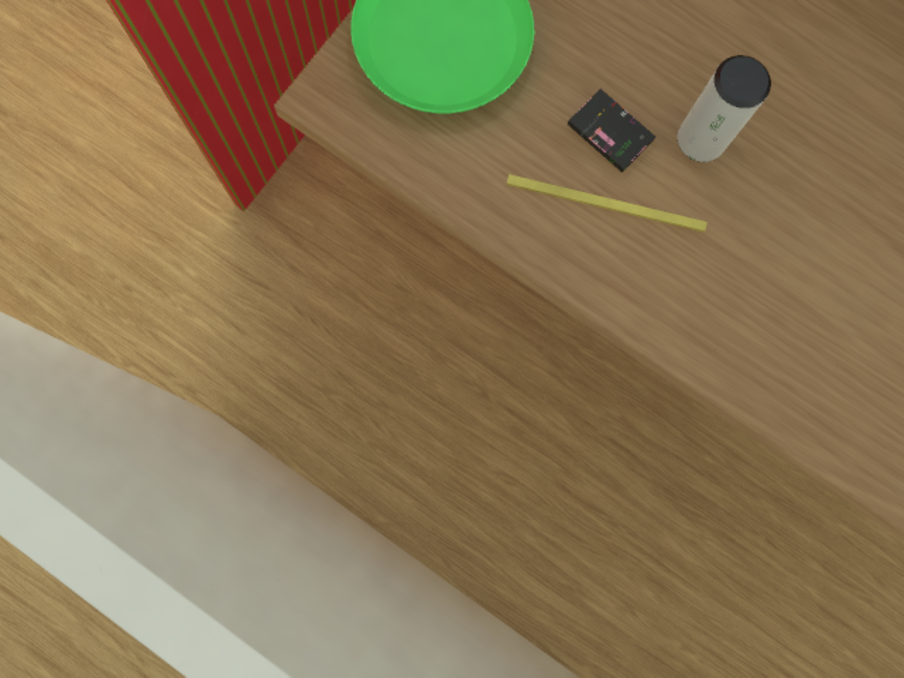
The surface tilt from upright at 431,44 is 90 deg.
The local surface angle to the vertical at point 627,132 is 90 deg.
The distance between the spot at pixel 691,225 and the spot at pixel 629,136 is 11.5 cm.
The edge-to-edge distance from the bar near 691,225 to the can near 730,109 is 6.4 cm.
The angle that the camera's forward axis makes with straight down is 12 deg.
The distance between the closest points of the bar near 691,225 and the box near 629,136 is 3.3 cm.
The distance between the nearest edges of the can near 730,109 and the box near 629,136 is 2.5 cm.
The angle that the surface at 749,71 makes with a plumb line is 90 deg.
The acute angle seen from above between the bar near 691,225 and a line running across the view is 14 deg.
